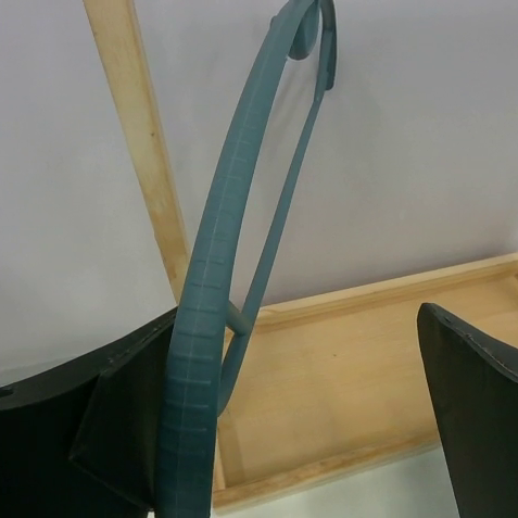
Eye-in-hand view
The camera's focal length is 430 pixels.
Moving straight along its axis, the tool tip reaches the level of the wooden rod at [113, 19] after 4.2 inches.
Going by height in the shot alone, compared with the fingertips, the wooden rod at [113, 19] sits higher.
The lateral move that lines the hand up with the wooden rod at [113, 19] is 3.2 inches to the left.
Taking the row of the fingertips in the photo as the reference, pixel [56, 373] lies below it.
